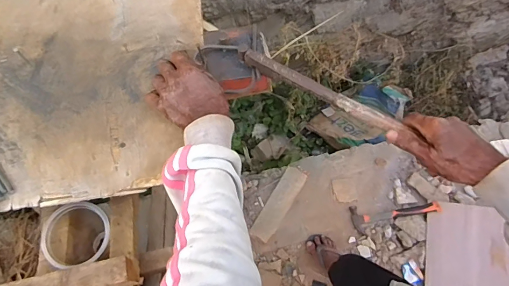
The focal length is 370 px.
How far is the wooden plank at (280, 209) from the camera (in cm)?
153.2
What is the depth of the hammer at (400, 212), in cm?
146.6
